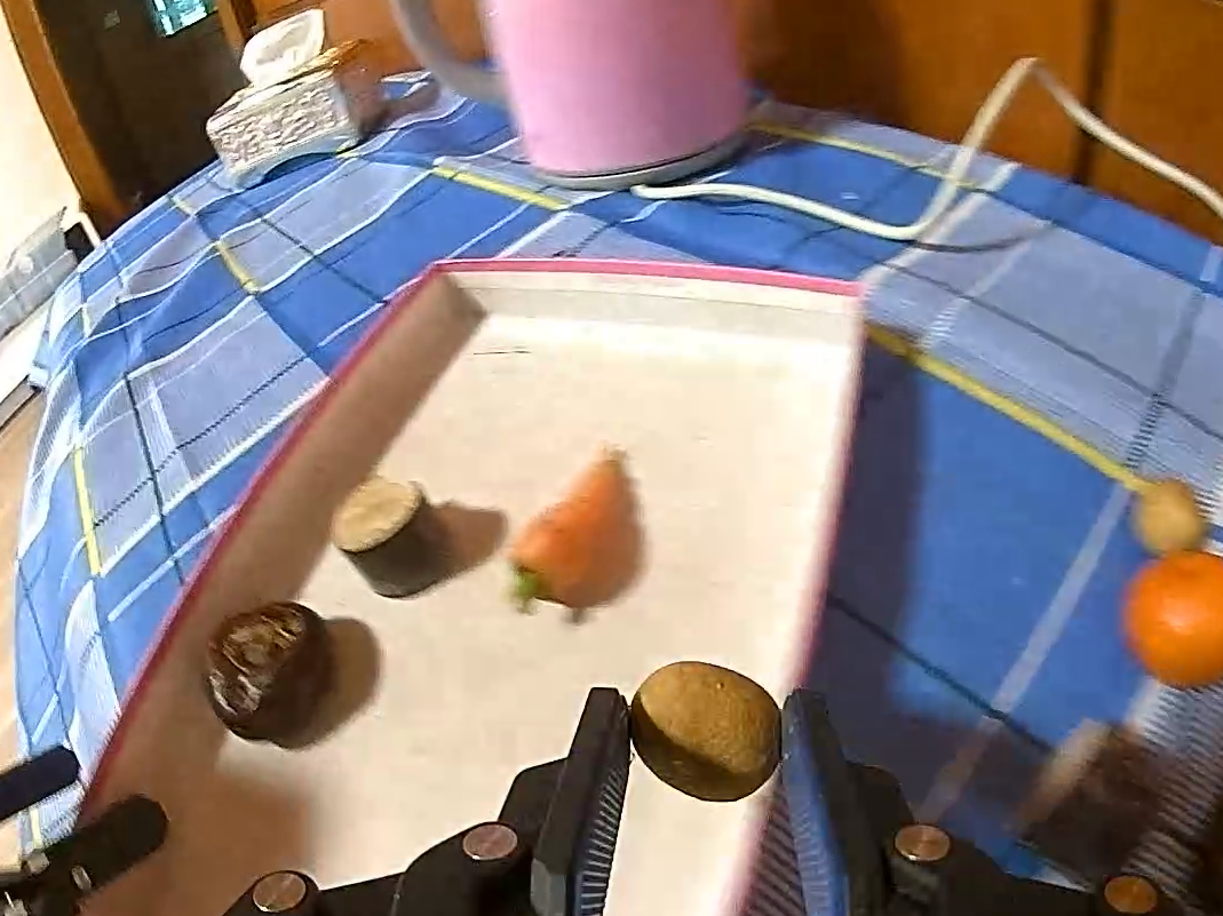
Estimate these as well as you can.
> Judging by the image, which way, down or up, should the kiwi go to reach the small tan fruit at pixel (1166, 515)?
up
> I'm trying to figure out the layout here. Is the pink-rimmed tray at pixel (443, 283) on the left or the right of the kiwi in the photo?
left
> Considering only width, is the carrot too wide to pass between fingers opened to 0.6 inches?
yes
